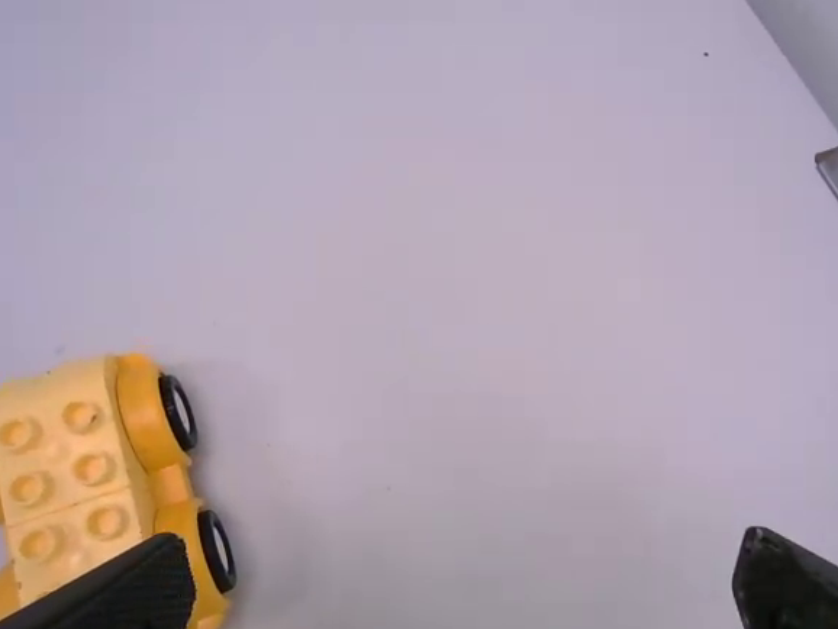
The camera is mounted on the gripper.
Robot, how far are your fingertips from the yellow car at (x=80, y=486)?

roughly 5 inches

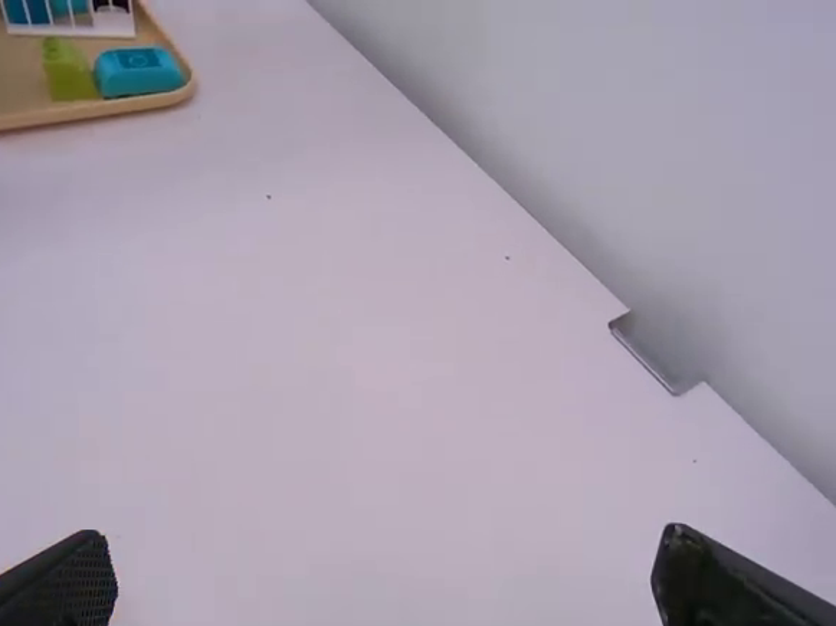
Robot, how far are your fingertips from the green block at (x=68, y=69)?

roughly 18 inches

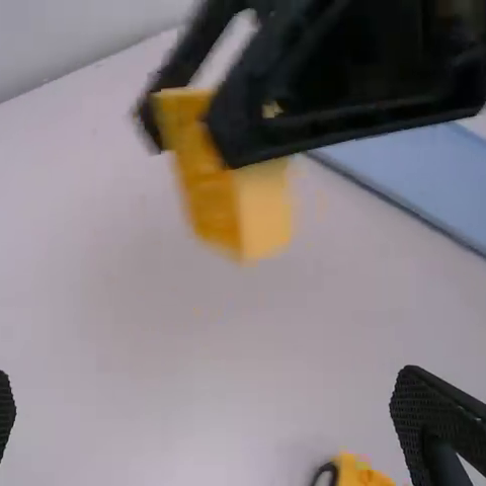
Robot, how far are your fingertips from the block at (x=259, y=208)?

roughly 2 inches

